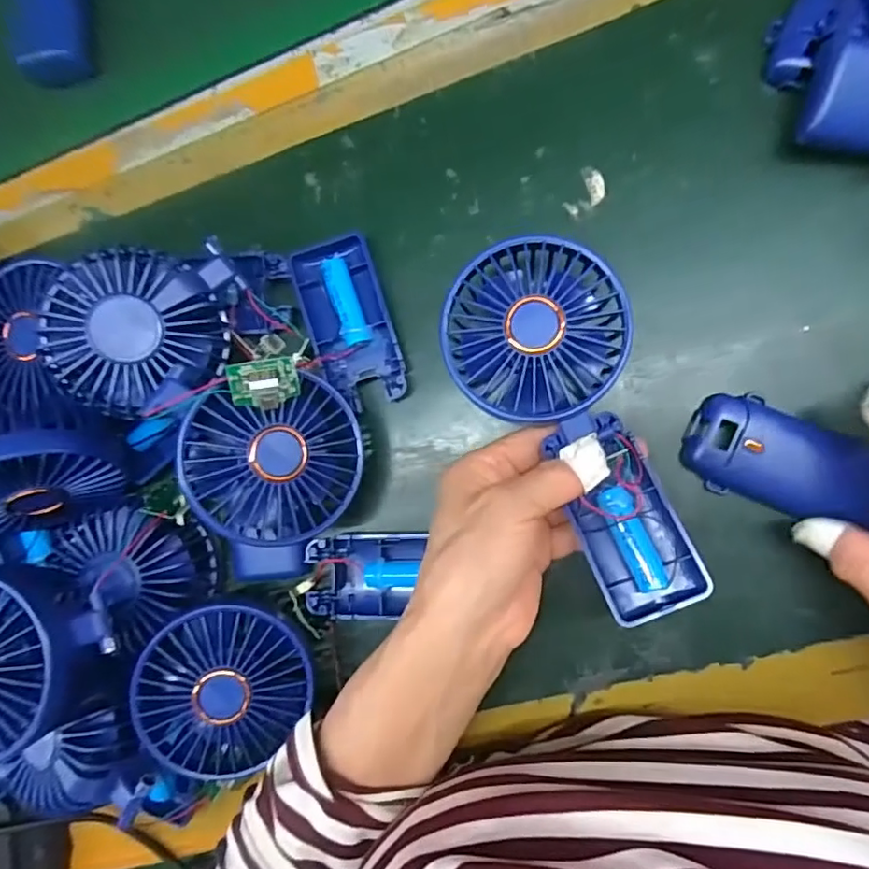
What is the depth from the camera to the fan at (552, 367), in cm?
26.5
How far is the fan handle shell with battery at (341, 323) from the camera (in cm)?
31.1
